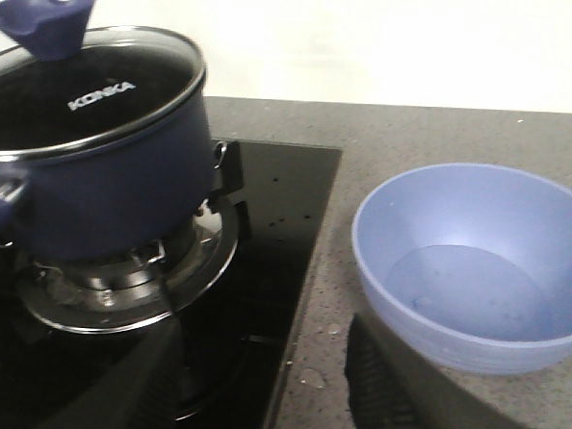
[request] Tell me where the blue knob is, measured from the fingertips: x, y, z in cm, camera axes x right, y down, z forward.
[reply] (-12.0, -13.7, 14.2)
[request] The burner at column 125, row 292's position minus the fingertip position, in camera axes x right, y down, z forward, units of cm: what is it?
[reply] (-10.5, 2.1, 23.0)
